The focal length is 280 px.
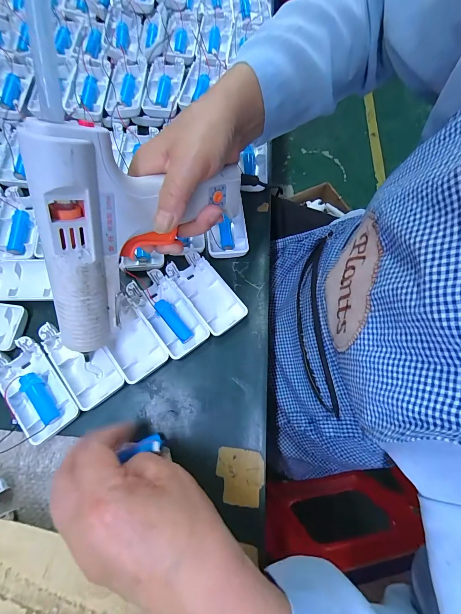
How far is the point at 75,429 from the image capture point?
0.26 m

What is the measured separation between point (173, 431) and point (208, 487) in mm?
56

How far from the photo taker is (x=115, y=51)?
36.8cm

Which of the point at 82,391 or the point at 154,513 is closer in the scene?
the point at 154,513

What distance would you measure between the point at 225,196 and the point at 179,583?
0.862 ft

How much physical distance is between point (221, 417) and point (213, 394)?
22 millimetres

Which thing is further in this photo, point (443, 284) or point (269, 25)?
point (269, 25)

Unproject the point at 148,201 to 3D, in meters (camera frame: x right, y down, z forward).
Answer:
(-0.061, -0.078, 0.209)

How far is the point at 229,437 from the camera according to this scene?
26.1 centimetres

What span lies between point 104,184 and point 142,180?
0.102ft

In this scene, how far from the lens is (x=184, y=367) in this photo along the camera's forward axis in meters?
0.28

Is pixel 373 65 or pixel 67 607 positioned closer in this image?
pixel 67 607

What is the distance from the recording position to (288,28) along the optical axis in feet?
0.75

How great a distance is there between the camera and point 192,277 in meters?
0.31

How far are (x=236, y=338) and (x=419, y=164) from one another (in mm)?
211

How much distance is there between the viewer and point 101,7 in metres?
0.39

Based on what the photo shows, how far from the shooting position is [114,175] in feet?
0.60

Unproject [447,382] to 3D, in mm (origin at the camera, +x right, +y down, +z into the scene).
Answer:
(123, 43, 160)

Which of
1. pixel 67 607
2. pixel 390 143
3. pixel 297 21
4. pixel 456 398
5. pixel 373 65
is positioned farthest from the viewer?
pixel 390 143

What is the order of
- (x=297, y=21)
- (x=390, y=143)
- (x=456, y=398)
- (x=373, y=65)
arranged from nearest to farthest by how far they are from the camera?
(x=456, y=398) → (x=297, y=21) → (x=373, y=65) → (x=390, y=143)

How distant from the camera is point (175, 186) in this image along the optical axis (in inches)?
7.82

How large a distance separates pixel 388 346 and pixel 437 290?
61 mm

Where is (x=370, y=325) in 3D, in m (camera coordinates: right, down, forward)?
(0.111, 0.015, 0.224)
